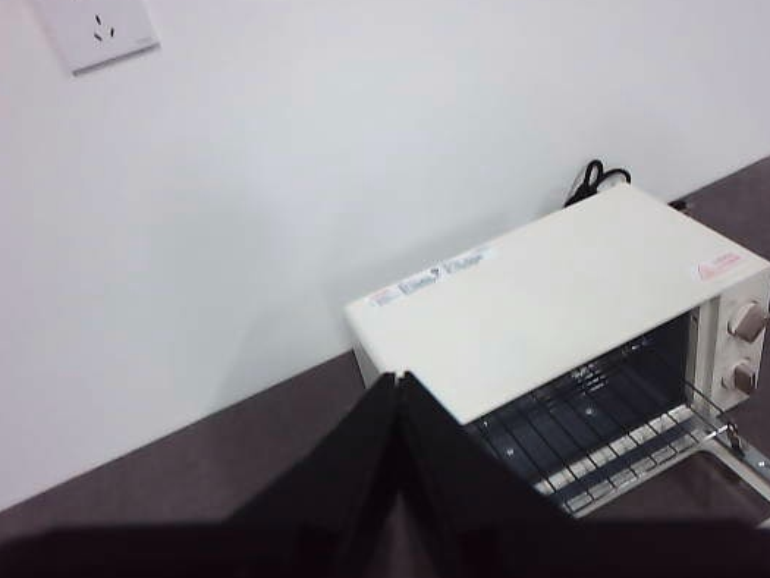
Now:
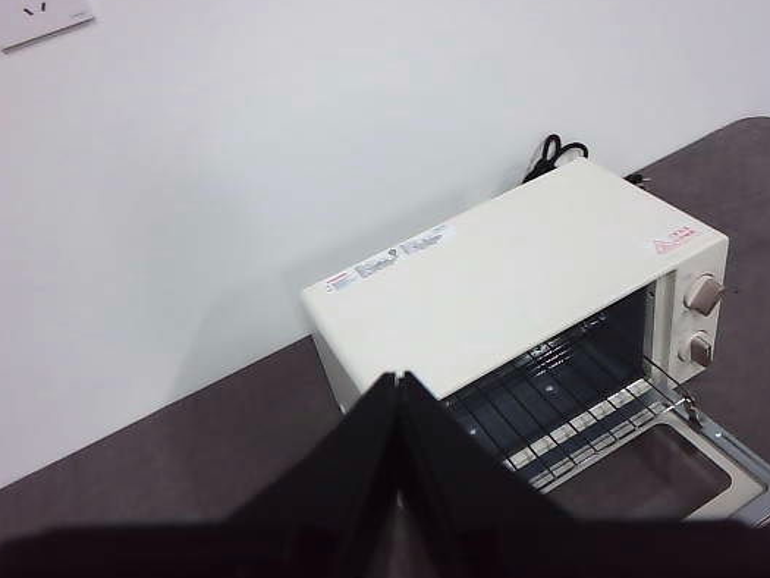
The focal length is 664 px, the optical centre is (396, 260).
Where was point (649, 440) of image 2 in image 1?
[690, 467]
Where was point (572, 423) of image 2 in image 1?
[612, 446]
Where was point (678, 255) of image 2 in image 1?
[722, 282]
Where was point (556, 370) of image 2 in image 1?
[596, 393]
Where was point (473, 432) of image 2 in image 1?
[510, 451]
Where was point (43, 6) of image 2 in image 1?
[111, 32]
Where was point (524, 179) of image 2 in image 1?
[565, 203]
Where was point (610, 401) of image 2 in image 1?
[652, 425]
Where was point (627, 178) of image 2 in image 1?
[671, 204]
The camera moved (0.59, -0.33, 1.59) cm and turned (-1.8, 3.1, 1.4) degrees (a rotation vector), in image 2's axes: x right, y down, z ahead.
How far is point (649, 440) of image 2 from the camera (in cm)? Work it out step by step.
Match in image 1: (690, 467)
Lens distortion: small
With the camera's turn undone = (690, 467) rotated by (1.8, -3.1, -1.4) degrees = (650, 433)
Disparity in y = 433 - 440 = -7 px, too small to triangulate
Depth ≈ 69.3 cm
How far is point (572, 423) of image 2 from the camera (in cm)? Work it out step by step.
Match in image 1: (612, 446)
Lens distortion: small
With the camera's turn undone = (612, 446) rotated by (1.8, -3.1, -1.4) degrees = (575, 416)
Disparity in y = 416 - 423 = -7 px, too small to triangulate
Depth ≈ 67.7 cm
